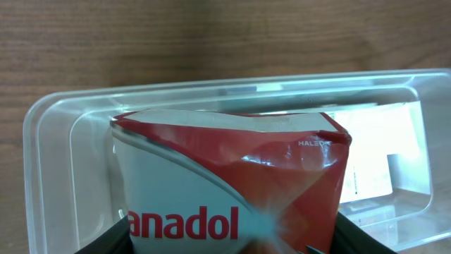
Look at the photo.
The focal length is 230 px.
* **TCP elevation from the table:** 146 mm
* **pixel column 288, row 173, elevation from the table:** 184 mm
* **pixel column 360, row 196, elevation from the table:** 33 mm
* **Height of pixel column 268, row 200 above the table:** 182 mm
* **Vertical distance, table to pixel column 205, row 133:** 178 mm
